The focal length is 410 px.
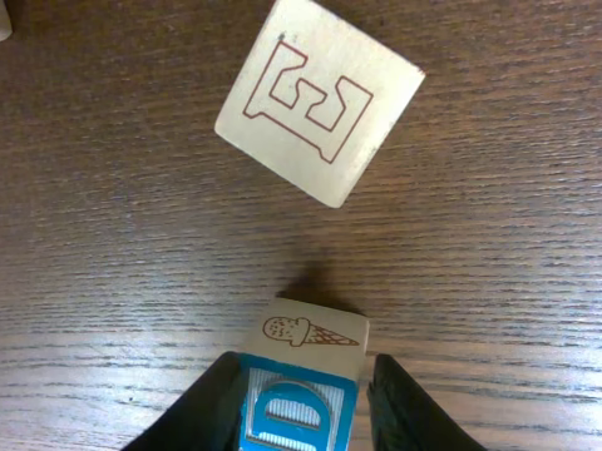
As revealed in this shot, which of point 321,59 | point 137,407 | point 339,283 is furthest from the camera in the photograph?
point 137,407

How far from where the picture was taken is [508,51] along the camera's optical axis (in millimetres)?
93

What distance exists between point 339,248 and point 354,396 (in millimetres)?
40

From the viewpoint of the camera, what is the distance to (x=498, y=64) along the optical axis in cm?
9.4

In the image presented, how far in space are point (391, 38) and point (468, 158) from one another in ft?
0.115

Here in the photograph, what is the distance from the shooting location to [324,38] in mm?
73

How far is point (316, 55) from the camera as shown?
0.244 ft

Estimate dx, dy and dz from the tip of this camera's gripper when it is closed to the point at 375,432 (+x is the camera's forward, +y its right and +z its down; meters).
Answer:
(-0.006, 0.016, 0.011)

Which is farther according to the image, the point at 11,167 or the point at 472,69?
the point at 11,167

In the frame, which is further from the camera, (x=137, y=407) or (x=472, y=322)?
(x=137, y=407)

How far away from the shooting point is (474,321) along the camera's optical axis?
112 millimetres

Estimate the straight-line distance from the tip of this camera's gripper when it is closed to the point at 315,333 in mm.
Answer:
13

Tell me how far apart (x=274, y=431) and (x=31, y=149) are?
0.115 metres

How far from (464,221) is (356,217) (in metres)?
0.028

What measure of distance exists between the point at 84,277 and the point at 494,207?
13.1cm

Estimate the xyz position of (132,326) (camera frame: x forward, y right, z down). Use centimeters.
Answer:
(14.1, -5.8, 3.5)

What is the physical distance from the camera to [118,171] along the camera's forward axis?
0.413 ft

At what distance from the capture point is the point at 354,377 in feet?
0.300

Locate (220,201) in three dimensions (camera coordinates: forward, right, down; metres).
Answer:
(0.120, -0.024, -0.007)

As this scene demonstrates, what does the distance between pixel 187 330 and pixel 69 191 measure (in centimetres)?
5.9

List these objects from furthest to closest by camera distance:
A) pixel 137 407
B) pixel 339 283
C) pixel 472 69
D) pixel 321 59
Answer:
pixel 137 407 > pixel 339 283 > pixel 472 69 > pixel 321 59

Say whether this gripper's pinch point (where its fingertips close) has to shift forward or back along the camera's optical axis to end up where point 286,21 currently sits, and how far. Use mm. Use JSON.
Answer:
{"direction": "back", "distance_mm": 21}

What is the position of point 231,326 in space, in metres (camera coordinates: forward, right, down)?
(0.131, -0.022, 0.032)

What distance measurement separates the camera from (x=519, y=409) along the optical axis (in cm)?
11.6

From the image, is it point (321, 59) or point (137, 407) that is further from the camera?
point (137, 407)

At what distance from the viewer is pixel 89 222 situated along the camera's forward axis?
134mm

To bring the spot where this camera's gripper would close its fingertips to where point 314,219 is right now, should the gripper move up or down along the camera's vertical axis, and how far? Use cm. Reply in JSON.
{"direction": "up", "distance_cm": 3.6}
